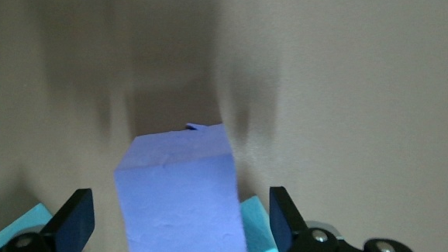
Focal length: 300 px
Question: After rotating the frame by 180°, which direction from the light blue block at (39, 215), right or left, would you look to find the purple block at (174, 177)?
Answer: left

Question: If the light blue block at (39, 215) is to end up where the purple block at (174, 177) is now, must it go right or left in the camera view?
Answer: right

